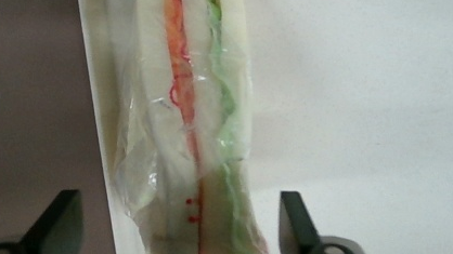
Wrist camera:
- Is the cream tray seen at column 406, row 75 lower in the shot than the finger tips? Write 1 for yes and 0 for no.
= 0
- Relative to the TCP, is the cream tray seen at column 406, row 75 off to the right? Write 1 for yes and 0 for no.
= 1
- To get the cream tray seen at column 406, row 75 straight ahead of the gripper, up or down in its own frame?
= up
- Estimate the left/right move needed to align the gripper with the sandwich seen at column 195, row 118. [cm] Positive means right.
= 0.5
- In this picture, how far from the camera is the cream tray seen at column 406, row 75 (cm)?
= 23.4
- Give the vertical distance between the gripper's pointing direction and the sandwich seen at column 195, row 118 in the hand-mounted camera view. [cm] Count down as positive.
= -3.2
